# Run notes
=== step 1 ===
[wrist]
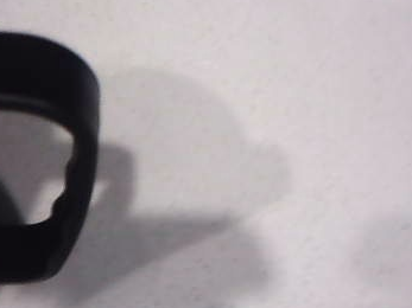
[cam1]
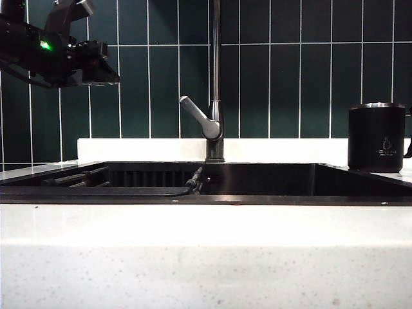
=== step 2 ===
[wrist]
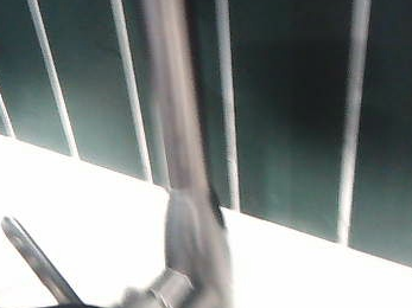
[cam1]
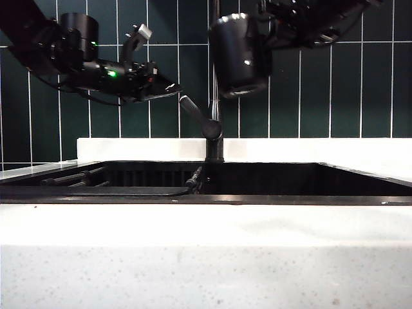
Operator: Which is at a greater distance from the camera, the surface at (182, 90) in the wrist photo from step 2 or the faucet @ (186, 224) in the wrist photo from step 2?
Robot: faucet @ (186, 224) in the wrist photo from step 2
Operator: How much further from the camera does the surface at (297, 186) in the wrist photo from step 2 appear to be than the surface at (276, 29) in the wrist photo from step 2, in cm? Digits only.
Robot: 5.1
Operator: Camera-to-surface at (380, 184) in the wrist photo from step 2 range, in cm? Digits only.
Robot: 30.8
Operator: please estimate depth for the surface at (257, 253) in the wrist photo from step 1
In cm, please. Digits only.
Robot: 19.2
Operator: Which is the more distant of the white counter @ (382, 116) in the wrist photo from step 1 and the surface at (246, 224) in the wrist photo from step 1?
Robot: white counter @ (382, 116) in the wrist photo from step 1
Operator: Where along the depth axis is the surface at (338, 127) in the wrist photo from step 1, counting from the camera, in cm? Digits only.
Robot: 23.6
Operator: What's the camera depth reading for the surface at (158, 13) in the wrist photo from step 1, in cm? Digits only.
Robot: 26.3
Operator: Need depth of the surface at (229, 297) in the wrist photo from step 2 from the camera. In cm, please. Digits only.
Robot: 31.7
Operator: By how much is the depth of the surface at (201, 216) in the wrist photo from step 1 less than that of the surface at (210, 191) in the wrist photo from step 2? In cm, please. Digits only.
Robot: 8.0
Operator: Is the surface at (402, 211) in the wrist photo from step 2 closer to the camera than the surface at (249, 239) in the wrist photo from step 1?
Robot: No
